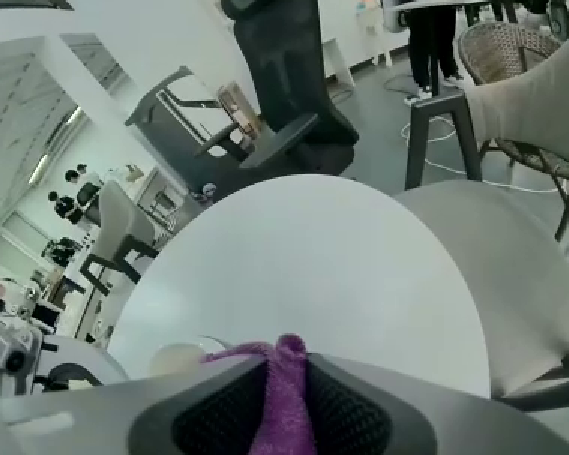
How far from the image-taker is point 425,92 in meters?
1.50

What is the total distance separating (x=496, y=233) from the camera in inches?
12.04

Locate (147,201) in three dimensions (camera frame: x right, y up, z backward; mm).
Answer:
(-1416, 280, -2154)

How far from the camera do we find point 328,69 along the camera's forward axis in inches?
100.95

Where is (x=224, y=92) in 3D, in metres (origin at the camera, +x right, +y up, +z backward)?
(-0.658, 1.495, -2.282)

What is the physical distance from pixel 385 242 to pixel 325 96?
0.63 m

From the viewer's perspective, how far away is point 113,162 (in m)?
3.20

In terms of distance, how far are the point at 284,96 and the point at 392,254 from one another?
2.661 feet

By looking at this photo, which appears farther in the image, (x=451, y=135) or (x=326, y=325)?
(x=451, y=135)

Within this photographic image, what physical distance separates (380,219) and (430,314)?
95mm

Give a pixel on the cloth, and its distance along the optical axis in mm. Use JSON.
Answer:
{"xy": [276, 448], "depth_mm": 80}

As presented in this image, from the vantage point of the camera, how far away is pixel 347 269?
184 mm

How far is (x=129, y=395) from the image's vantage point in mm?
53

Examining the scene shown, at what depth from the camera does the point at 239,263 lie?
262 mm

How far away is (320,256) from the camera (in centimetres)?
20.9

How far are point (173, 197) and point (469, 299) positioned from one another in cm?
295.1

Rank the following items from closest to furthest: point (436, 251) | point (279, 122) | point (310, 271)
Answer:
point (436, 251)
point (310, 271)
point (279, 122)

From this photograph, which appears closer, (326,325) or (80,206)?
(326,325)
